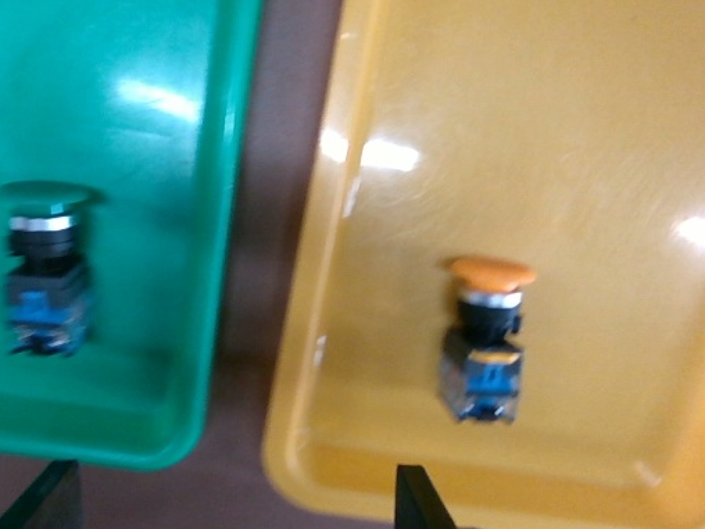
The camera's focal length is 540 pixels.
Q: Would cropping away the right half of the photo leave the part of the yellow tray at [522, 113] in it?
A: no
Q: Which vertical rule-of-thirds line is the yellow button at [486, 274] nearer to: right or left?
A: right
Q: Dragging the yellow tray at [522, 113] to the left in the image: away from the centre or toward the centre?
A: toward the centre
